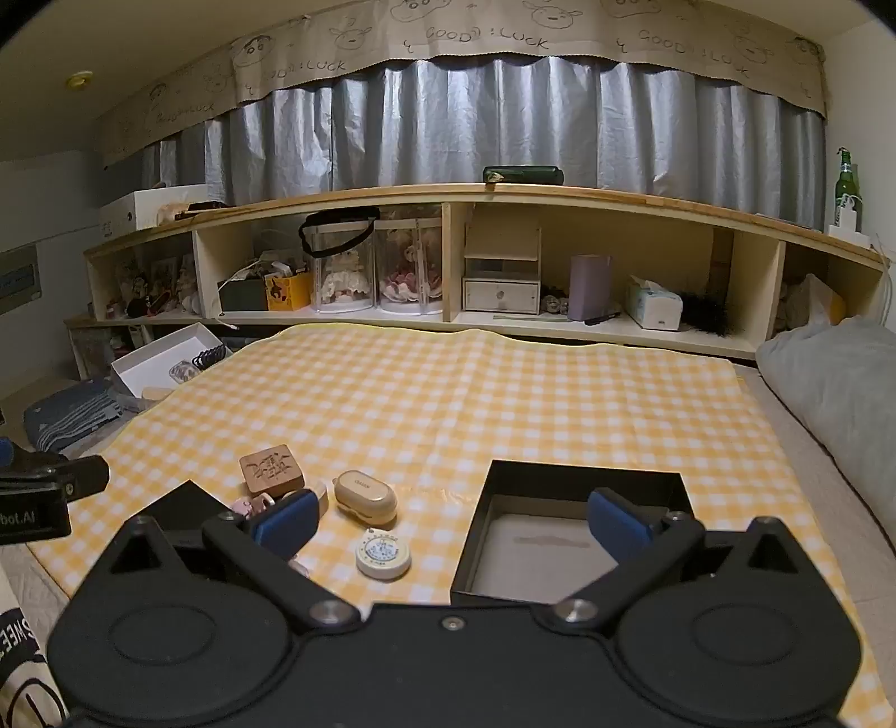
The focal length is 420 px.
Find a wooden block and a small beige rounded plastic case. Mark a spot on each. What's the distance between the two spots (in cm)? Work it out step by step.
Wooden block: pixel (272, 471), depth ≈ 42.7 cm
Small beige rounded plastic case: pixel (359, 494), depth ≈ 40.9 cm
Offset in the image plane ≈ 10.7 cm
Depth offset = 42.7 - 40.9 = 1.8 cm
Total distance = √(offset in the image plane² + depth offset²) = √(10.7² + 1.8²) = 10.9 cm
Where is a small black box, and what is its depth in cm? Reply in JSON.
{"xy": [530, 547], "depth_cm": 38.0}
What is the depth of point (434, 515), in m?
0.430
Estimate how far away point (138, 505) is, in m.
0.389
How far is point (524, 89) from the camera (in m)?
0.858
